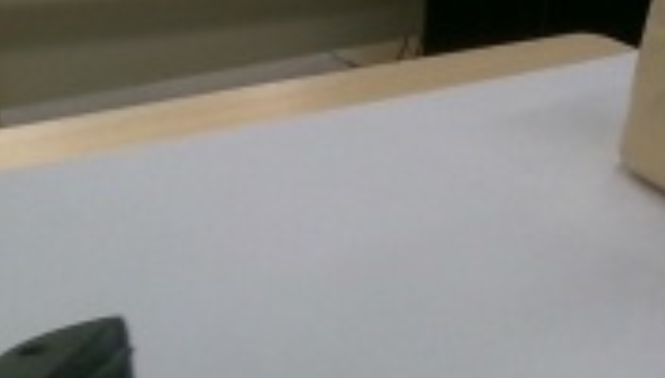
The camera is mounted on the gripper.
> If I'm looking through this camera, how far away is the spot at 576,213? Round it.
41 centimetres or so.
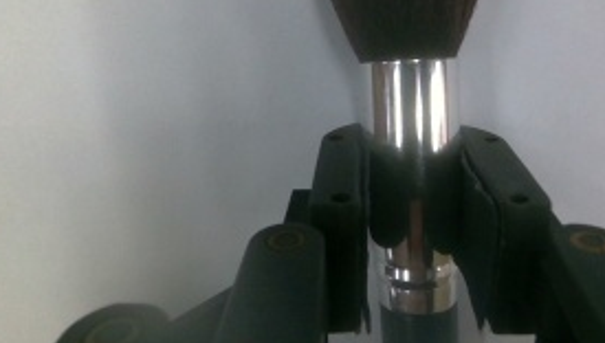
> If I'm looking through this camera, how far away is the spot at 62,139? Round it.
12 centimetres or so.
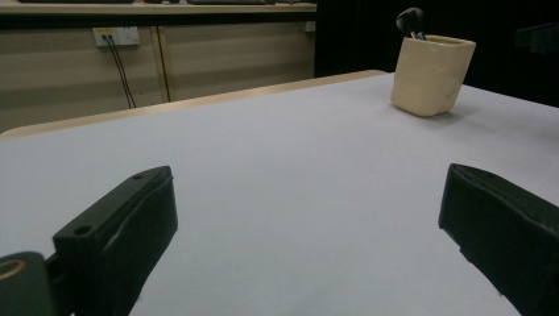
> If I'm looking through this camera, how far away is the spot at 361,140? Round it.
37 centimetres or so.
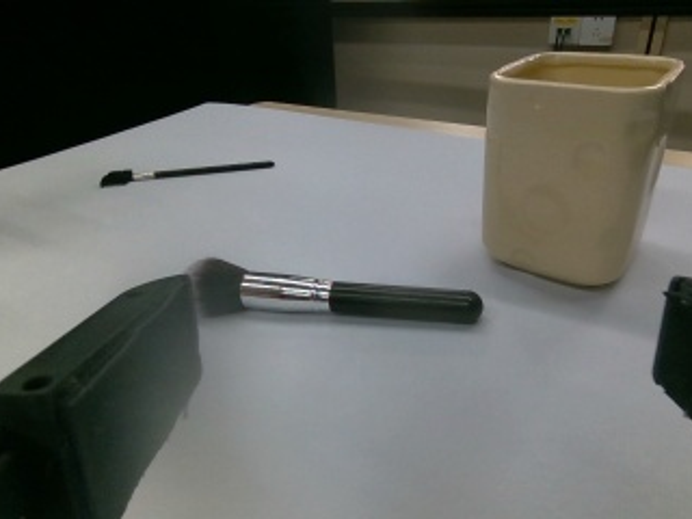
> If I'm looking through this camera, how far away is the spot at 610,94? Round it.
19 centimetres or so.
